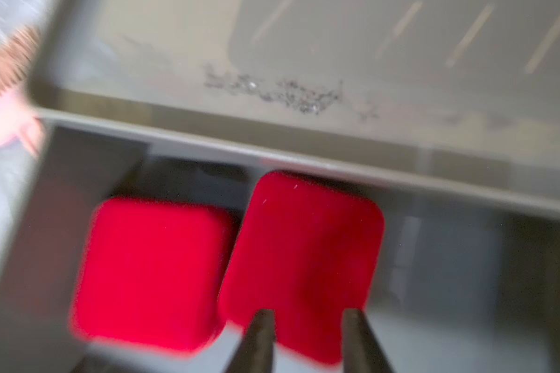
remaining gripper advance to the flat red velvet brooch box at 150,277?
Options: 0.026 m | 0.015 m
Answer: 0.026 m
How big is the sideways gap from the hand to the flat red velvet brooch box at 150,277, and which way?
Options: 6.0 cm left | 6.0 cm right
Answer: 6.0 cm left
